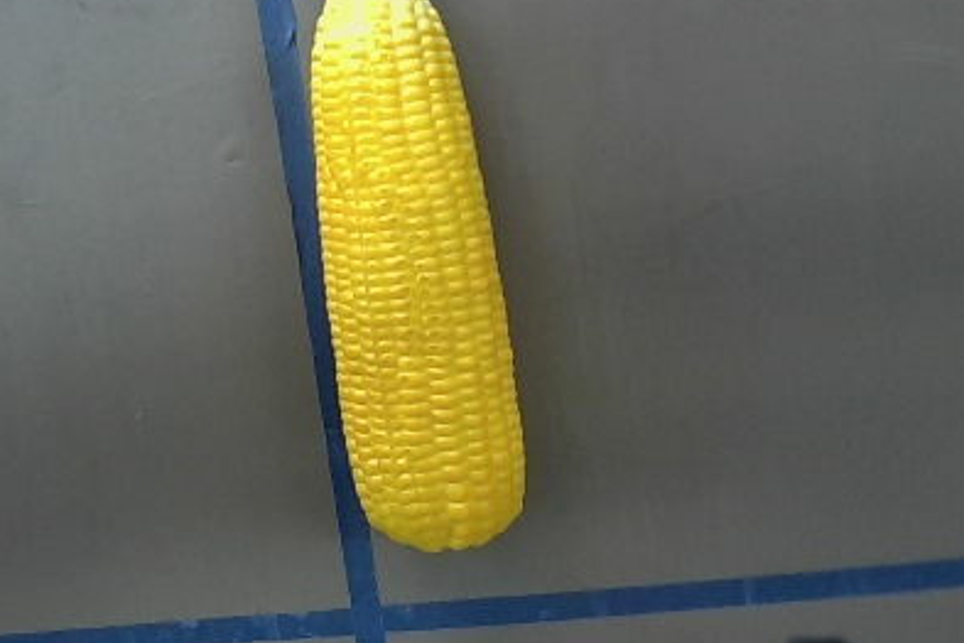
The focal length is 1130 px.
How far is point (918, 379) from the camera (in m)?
0.34
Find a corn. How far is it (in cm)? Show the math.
Location: (425, 386)
Endpoints: (321, 234), (487, 213)
Size in the image = sqrt((487 - 321)**2 + (234 - 213)**2) = 167 px
Real size ~ 4.6 cm
Depth = focal length * real size / size in the image = 1130 * 4.6 / 167 = 31.1 cm
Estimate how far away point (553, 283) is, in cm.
34.6
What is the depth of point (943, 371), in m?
0.34
